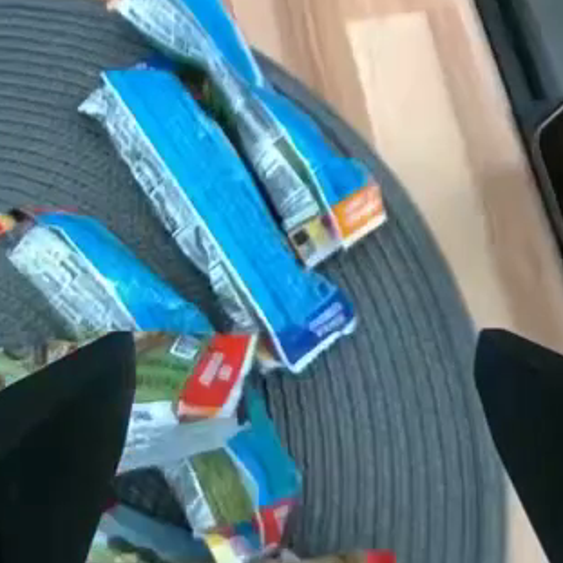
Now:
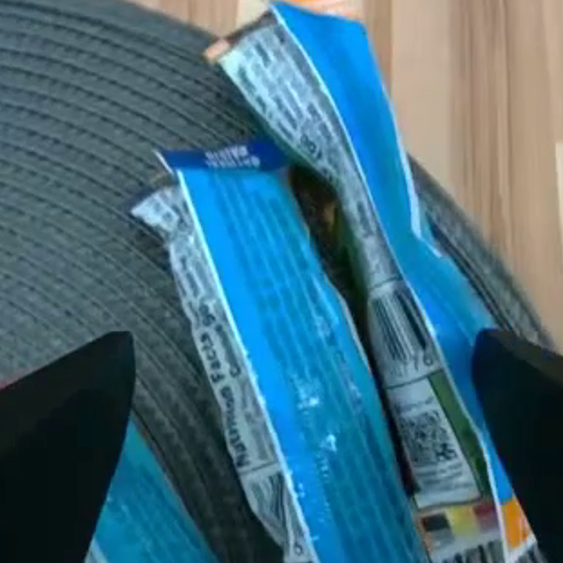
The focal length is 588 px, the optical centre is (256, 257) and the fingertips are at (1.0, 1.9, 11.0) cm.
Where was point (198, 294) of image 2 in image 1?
[128, 142]
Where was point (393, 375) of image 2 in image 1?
[255, 155]
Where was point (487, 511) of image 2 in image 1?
[329, 220]
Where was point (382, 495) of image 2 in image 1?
[259, 223]
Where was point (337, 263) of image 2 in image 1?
[215, 112]
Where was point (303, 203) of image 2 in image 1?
[187, 85]
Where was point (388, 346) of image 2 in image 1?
[250, 139]
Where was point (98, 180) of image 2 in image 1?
[52, 103]
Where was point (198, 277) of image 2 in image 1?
[127, 133]
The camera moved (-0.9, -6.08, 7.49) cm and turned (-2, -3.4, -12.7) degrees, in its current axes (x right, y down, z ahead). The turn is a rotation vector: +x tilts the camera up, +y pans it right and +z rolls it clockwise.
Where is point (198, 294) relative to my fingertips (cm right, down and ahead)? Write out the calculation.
Match in image 1: (128, 142)
Lens distortion: small
With the camera's turn undone = (128, 142) rotated by (2, 3.4, 12.7) degrees = (193, 100)
Parallax in y = 100 − 294 = -194 px
Pixels from centre = 100 − 257 = -157 px
Depth = (focal length × move down − pixels from centre × move ahead) / parallax = (588 × (-6.08) − (-157) × 7.49) / (-194) = (-3575.04 − (-1175.93)) / (-194) = -2399.11 / (-194) = 12.4 cm
Right of the camera = (x − centre x) × depth / focal length = (198 − 256) × 12.4 / 588 = -1.2 cm
Down from the camera = (y − centre y) × depth / focal length = (294 − 257) × 12.4 / 588 = 0.8 cm
From the fingertips = (right, down, depth) − fingertips = (-1.2, 0.8, 12.4) − (1.0, 1.9, 11.0) = (-2.2, -1.1, 1.4) cm
Would closing now pinch that exact spot? no
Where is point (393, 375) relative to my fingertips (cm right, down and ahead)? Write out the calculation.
Match in image 1: (255, 155)
Lens distortion: small
With the camera's turn undone = (255, 155) rotated by (2, 3.4, 12.7) degrees = (315, 140)
Parallax in y = 140 − 375 = -235 px
Pixels from centre = 140 − 257 = -117 px
Depth = (focal length × move down − pixels from centre × move ahead) / parallax = (588 × (-6.08) − (-117) × 7.49) / (-235) = (-3575.04 − (-876.33)) / (-235) = -2698.71 / (-235) = 11.5 cm
Right of the camera = (x − centre x) × depth / focal length = (393 − 256) × 11.5 / 588 = 2.7 cm
Down from the camera = (y − centre y) × depth / focal length = (375 − 257) × 11.5 / 588 = 2.3 cm
From the fingertips = (right, down, depth) − fingertips = (2.7, 2.3, 11.5) − (1.0, 1.9, 11.0) = (1.7, 0.4, 0.5) cm
Would closing now pinch that exact spot? yes
